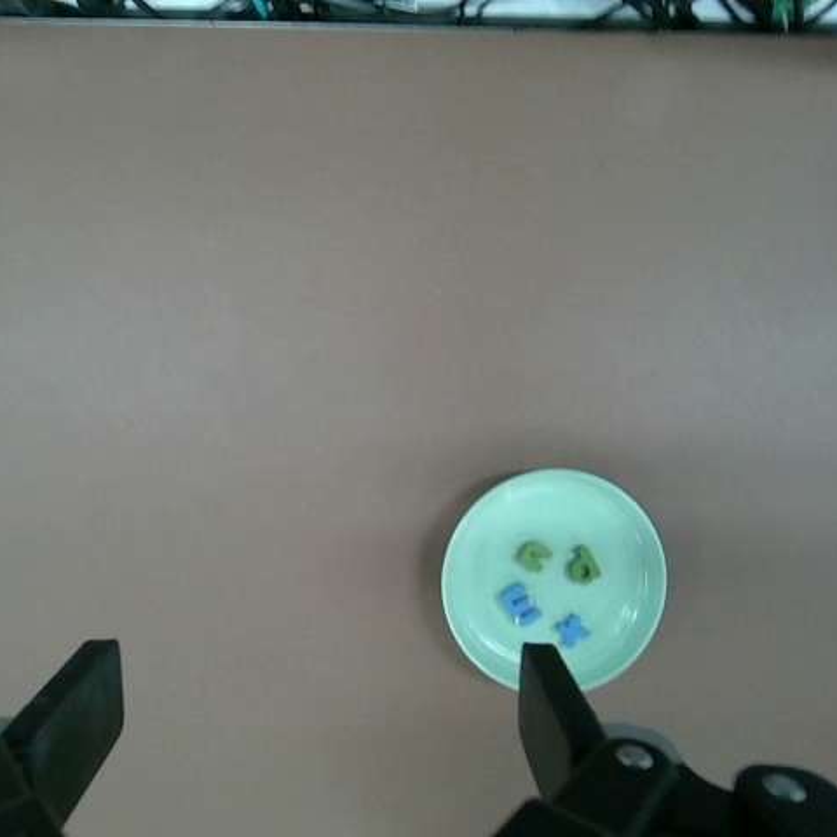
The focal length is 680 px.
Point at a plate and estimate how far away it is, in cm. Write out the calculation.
Position in the image: (572, 513)
Opposite edges: (443, 576), (665, 581)
Apparent size = √((665 − 443)² + (581 − 576)²) = 222 px
Real size ≈ 19.6 cm
Distance = focal length × real size / apparent size = 680 × 19.6 / 222 = 60.0 cm
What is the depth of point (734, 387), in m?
0.617
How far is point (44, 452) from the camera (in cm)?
60.5
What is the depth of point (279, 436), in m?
0.609
